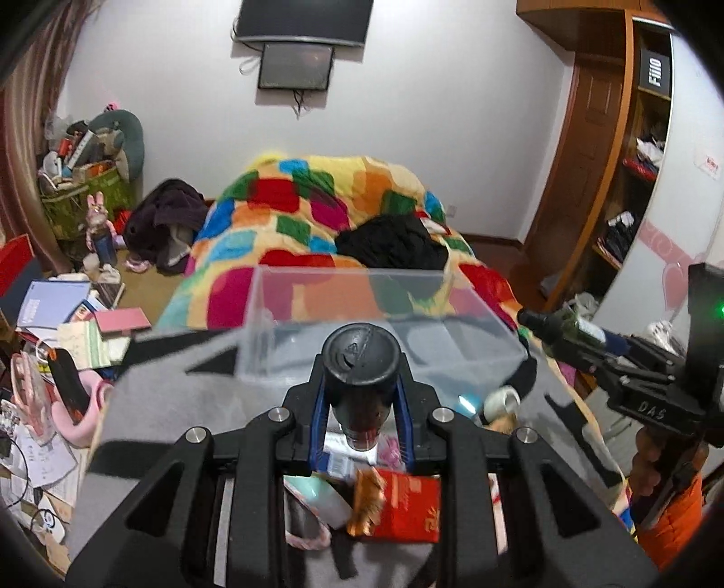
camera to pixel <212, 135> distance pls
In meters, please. 1.288 m
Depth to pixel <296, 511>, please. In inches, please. 6.0 in
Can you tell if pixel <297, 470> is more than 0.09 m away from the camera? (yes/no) no
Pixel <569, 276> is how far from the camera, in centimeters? 119.4 cm
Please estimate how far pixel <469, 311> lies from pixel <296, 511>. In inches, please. 11.3 in
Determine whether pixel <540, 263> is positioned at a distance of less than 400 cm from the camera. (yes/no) yes
